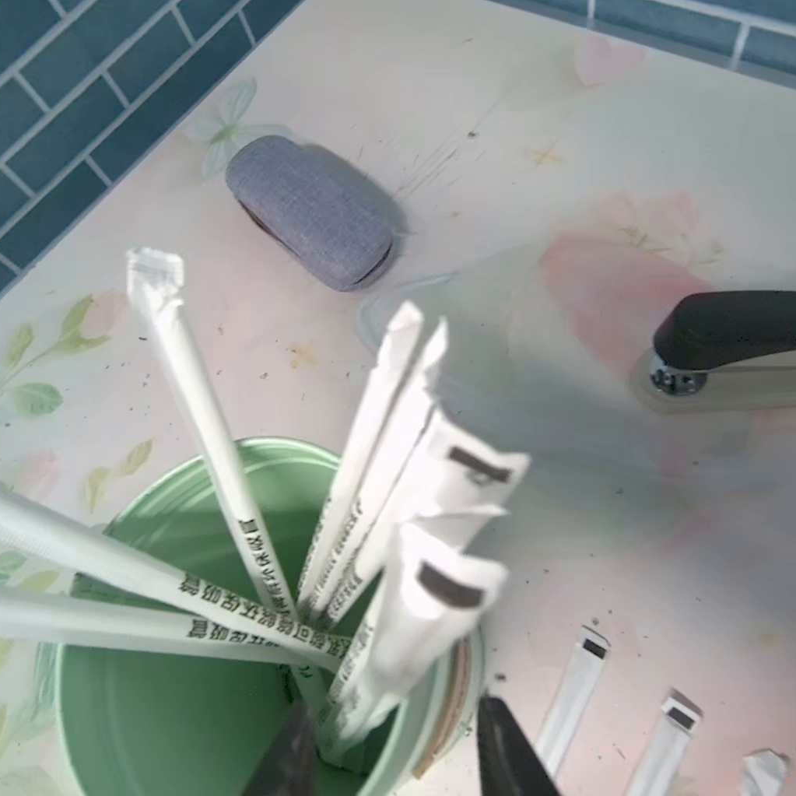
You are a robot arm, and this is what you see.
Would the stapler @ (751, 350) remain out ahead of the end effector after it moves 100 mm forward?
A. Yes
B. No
A
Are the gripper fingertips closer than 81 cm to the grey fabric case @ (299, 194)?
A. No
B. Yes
B
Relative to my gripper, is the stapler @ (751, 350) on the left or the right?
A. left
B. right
B
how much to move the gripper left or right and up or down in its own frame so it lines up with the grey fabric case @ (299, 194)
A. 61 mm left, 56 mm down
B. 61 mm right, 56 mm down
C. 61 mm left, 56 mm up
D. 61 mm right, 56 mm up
C
